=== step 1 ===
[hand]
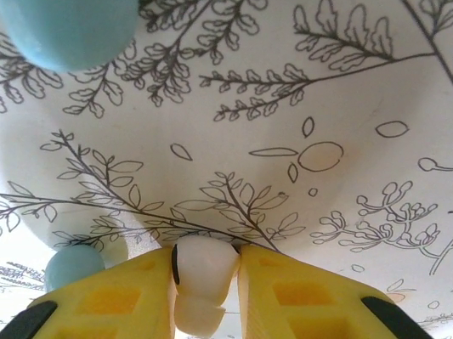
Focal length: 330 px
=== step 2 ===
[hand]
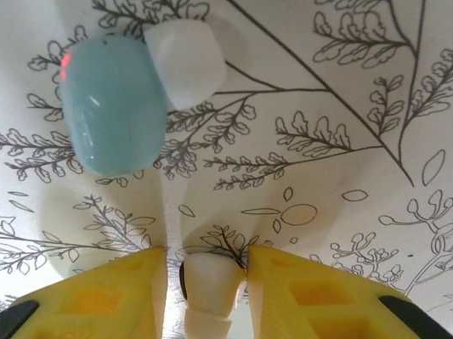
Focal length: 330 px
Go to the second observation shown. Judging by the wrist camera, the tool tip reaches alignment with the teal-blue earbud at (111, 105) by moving up.
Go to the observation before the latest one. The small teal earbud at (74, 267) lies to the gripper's left.
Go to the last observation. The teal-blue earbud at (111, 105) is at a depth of 0.04 metres.
